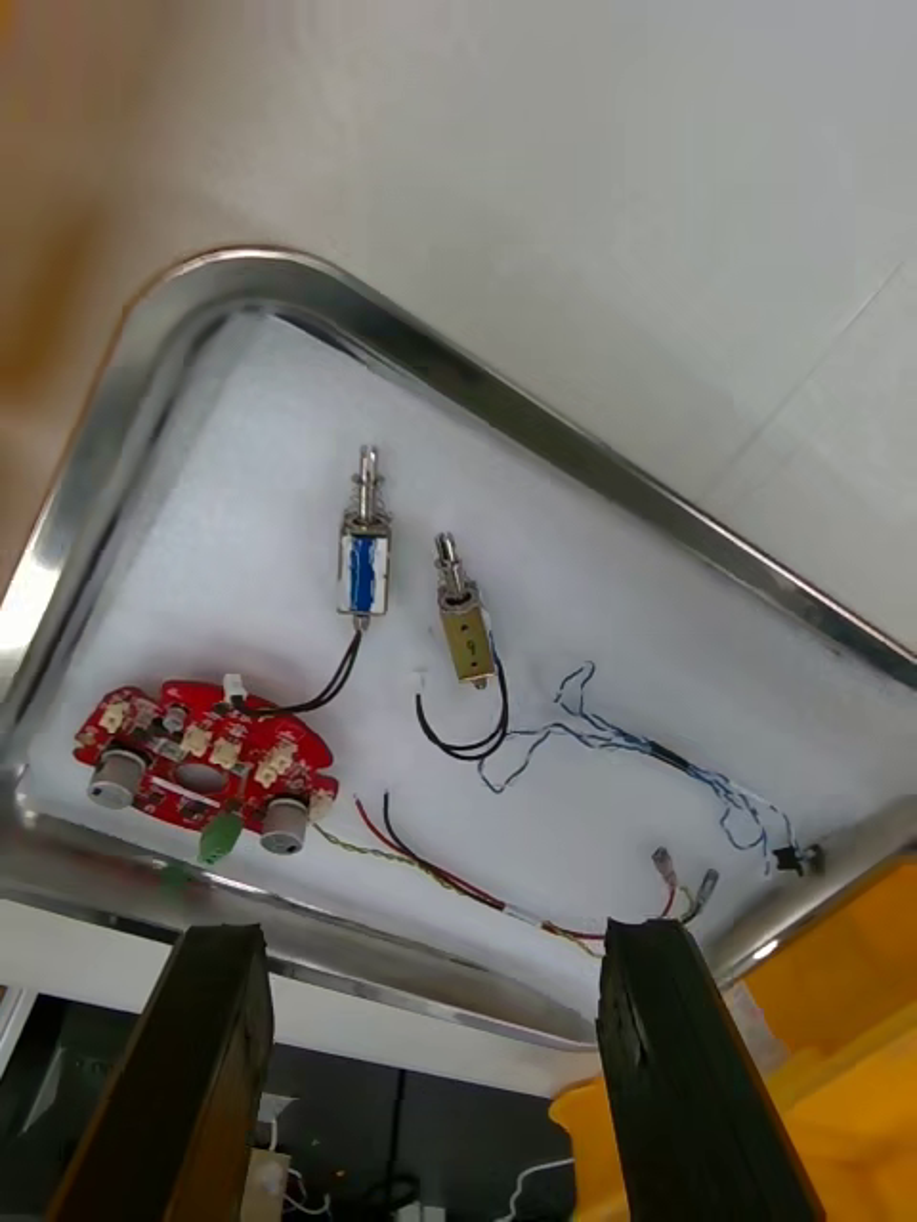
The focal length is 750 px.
Query: Is the silver cylinder component at (115, 778) small enough across to fit a 30 millimeters opening? Yes or no?
Result: yes
